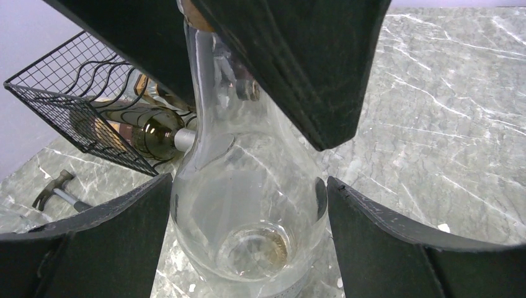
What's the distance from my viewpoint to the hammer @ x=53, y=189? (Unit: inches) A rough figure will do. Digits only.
16
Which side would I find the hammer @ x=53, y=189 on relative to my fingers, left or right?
left
